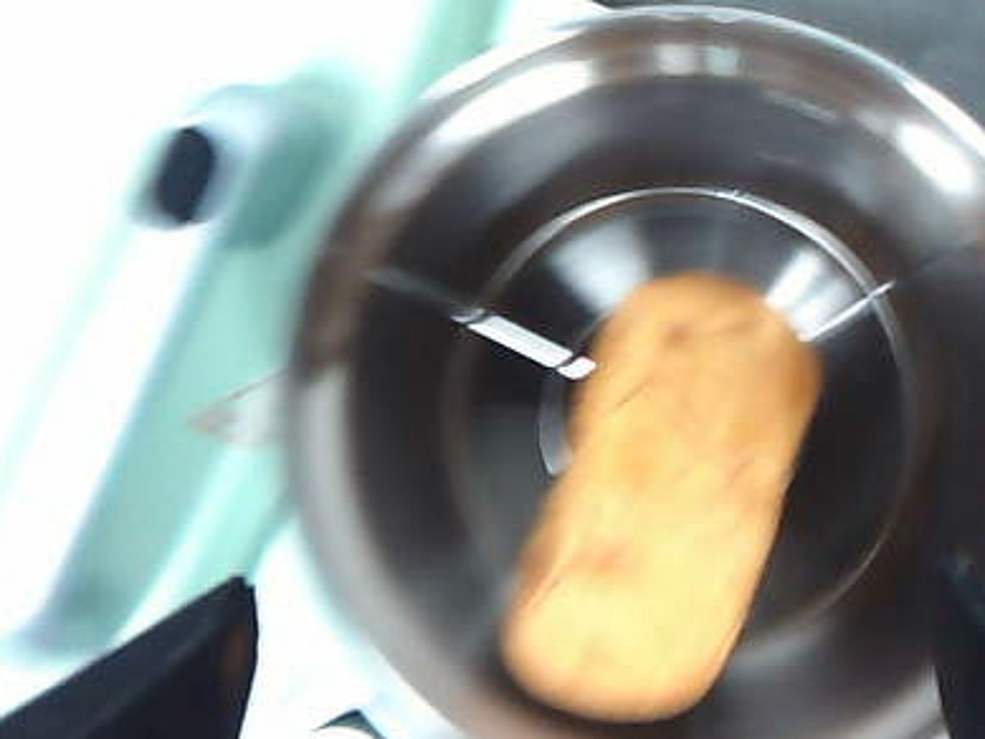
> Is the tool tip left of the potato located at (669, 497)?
Yes
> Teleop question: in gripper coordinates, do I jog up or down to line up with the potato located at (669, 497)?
Down
